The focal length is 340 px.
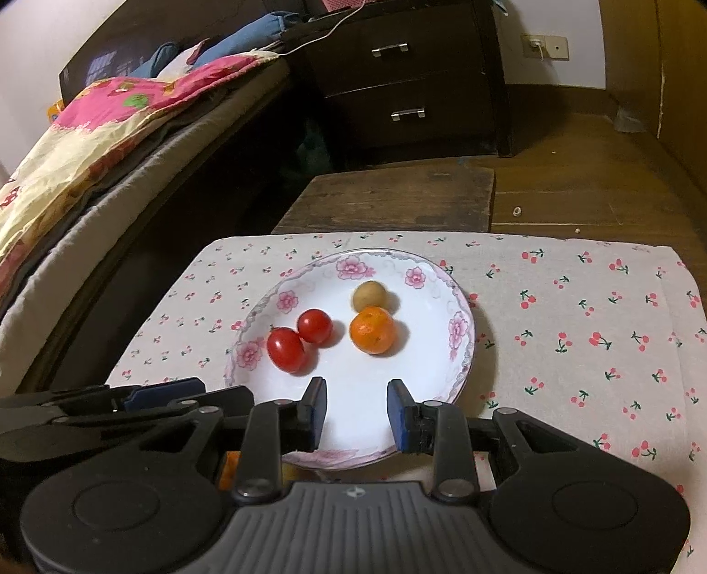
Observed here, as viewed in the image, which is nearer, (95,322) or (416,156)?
(95,322)

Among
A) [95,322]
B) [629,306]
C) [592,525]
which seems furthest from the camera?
[95,322]

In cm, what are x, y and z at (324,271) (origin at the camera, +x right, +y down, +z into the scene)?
(-2.6, -1.4, 30.6)

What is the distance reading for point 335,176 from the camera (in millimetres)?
513

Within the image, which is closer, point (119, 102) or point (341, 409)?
point (341, 409)

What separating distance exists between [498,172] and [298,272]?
30.18 inches

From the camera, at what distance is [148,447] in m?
0.064

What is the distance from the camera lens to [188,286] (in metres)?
0.410

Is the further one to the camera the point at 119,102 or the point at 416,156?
the point at 416,156

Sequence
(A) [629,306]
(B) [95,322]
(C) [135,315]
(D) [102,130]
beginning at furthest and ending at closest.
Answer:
(D) [102,130] → (C) [135,315] → (B) [95,322] → (A) [629,306]

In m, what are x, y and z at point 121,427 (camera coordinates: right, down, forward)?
(-0.088, 0.051, 0.099)

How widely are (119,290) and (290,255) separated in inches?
10.39

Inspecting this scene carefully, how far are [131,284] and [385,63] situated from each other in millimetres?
794

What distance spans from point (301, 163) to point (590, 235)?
0.752 m

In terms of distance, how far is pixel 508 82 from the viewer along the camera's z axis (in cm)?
101.0

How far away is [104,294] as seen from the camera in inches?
14.92

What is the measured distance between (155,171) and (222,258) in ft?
0.682

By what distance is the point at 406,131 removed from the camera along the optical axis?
35.84 inches

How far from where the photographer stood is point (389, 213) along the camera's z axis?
40.3 cm

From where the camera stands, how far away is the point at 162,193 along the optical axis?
0.489 metres

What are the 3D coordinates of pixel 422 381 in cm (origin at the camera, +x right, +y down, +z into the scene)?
(4.7, 6.4, 22.4)

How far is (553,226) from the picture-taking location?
66.4 centimetres

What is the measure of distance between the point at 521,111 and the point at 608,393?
1243mm
